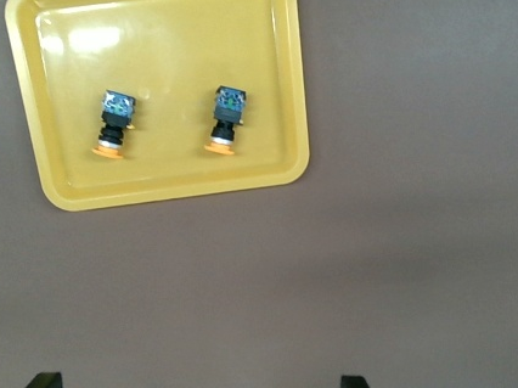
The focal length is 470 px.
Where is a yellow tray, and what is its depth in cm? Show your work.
Position in the image: (165, 35)
Opposite edges: (23, 100), (300, 68)
Size in the image = √((300 - 23)² + (100 - 68)²) = 279 px
Real size ≈ 33.5 cm
Distance = focal length · real size / size in the image = 470 · 33.5 / 279 = 56.4 cm
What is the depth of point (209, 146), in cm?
58.7
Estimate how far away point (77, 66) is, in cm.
57.5
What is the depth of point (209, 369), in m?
0.679
